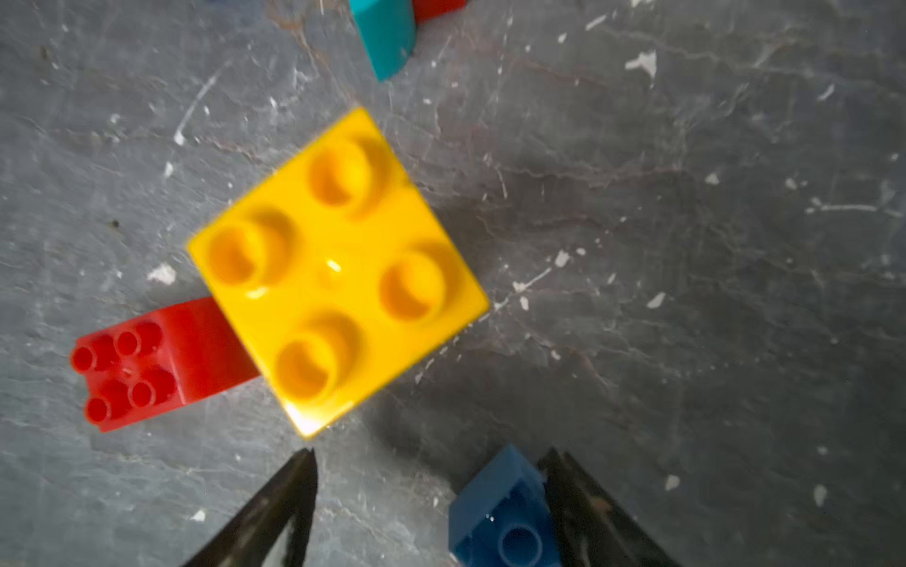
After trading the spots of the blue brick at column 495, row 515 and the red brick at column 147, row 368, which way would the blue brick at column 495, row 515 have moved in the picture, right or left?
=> left
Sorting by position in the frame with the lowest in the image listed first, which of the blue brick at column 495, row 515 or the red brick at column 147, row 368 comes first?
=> the blue brick
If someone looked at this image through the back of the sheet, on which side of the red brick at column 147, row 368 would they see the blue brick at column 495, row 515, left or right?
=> left
